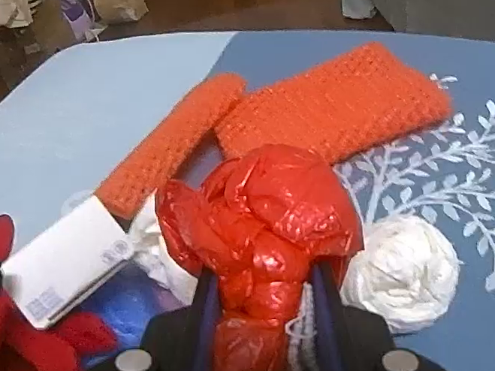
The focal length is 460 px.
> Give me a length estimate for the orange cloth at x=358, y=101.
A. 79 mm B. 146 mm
B
